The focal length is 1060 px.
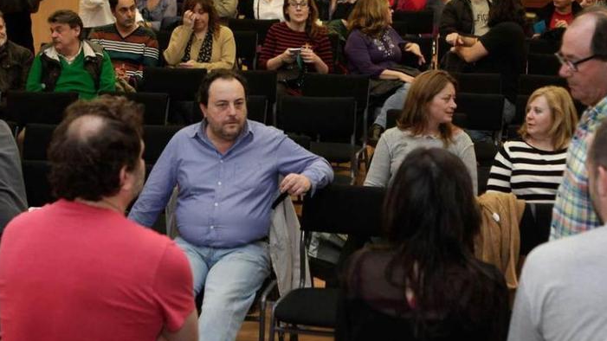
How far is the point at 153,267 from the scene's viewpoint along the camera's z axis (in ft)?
7.51

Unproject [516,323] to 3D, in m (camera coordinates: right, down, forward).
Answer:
(0.45, 0.32, 2.21)

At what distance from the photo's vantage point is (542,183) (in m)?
4.66

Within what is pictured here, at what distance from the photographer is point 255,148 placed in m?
4.45

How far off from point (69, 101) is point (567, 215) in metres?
4.59

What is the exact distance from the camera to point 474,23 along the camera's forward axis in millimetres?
9003

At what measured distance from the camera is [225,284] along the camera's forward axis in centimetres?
414

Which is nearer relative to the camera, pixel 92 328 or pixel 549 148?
pixel 92 328

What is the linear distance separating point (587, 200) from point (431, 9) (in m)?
8.60

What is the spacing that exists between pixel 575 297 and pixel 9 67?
19.8ft

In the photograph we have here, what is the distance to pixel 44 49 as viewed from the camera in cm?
737

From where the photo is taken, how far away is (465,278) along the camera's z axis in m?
2.34

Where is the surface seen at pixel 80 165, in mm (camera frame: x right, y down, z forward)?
(-491, -11, 2343)

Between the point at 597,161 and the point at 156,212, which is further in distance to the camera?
the point at 156,212

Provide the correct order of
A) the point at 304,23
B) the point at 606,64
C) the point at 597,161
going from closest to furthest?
the point at 597,161
the point at 606,64
the point at 304,23

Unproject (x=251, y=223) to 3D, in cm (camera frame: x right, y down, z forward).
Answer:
(-21, 22, 435)

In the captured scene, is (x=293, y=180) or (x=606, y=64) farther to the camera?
(x=293, y=180)

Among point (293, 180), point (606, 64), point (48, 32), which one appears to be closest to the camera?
point (606, 64)

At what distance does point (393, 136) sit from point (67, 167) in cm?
285

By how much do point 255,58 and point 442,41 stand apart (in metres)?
1.61

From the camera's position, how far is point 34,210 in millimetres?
2509

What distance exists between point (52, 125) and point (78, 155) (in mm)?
4174

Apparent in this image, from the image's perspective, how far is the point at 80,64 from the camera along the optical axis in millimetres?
7279
